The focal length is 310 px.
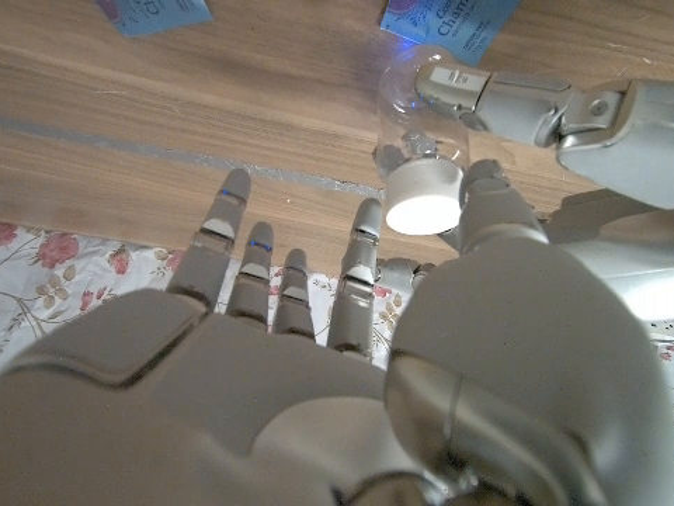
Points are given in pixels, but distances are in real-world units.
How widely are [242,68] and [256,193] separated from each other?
0.514 feet

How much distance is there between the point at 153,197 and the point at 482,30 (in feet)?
1.306

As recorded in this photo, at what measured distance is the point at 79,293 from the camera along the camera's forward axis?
50.5 cm

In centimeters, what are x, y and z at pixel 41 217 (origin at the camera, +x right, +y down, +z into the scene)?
(-46.1, -5.1, 47.6)

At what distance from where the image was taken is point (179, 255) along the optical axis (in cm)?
56.0

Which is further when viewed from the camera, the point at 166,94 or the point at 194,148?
the point at 194,148

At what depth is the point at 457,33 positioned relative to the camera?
0.216 meters

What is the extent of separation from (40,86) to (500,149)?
42.4 cm

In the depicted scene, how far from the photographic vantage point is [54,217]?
473mm

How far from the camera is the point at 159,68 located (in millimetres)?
253

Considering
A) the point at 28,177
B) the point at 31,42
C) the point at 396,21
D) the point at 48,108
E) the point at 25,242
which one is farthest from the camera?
the point at 25,242

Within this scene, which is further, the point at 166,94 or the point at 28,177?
the point at 28,177

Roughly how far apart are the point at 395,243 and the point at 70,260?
54.2cm

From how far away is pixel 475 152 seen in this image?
0.313 meters

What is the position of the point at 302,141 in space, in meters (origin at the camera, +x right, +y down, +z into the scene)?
(-0.035, -0.102, 0.312)

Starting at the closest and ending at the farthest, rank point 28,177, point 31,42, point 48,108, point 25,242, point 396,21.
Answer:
point 396,21, point 31,42, point 48,108, point 28,177, point 25,242

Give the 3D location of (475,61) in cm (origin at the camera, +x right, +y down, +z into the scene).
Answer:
(10.0, -12.8, 23.4)

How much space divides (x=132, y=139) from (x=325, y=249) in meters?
0.291

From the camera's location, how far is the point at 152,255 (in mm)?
553

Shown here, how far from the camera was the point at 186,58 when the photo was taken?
24.6cm

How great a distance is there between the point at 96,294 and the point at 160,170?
28.9cm

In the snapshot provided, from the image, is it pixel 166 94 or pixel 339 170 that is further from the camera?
pixel 339 170

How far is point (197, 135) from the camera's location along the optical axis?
1.026ft
